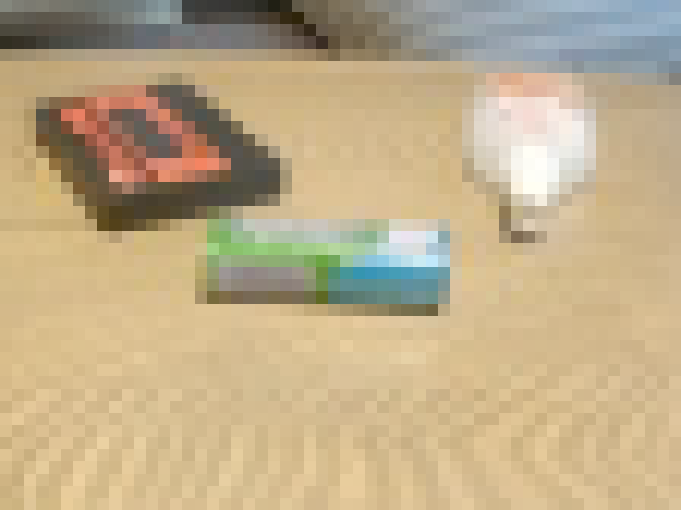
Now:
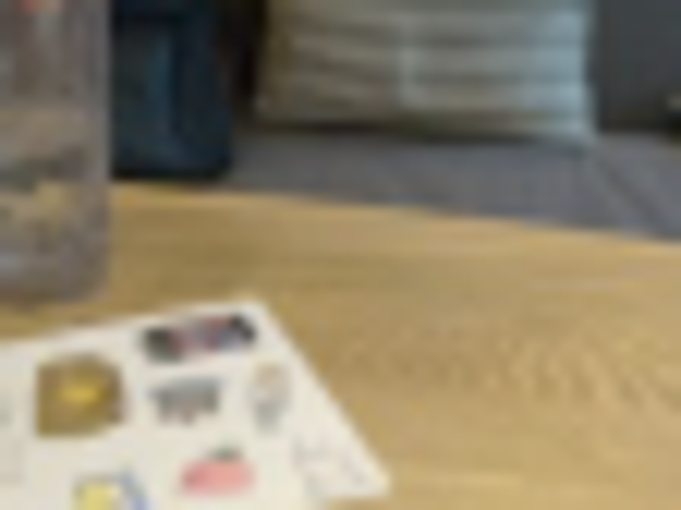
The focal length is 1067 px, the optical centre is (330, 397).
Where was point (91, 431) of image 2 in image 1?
out of view
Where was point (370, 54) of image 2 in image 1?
out of view
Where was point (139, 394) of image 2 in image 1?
out of view
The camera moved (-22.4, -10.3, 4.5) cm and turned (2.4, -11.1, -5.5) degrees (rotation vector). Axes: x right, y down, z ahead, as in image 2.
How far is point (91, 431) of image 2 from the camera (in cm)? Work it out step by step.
Same point in image 1: out of view, so can't triangulate
Estimated depth ≈ 42.5 cm
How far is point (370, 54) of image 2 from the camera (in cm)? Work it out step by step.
Same point in image 1: out of view, so can't triangulate
Estimated depth ≈ 127.4 cm
